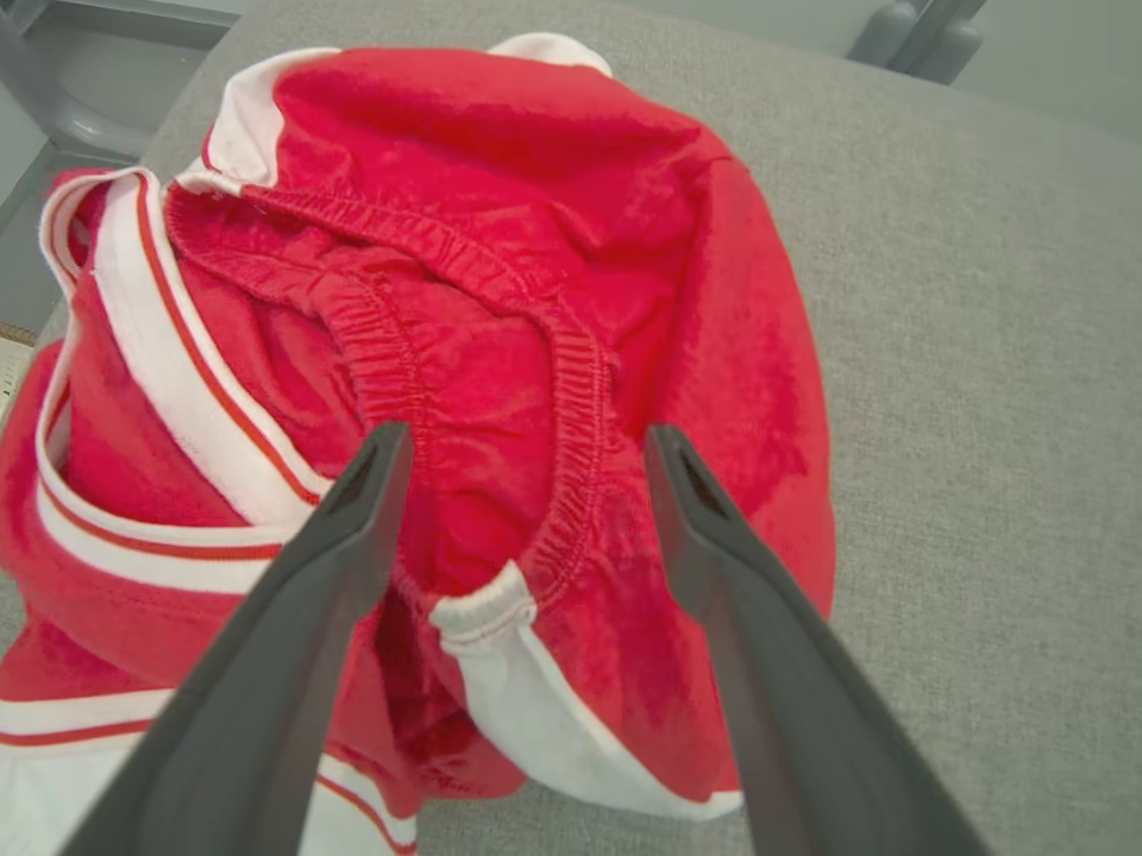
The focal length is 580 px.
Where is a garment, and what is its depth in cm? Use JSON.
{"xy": [455, 247], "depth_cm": 17.9}
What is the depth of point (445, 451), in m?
0.145
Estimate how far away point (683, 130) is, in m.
0.164
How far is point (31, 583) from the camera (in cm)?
14.0
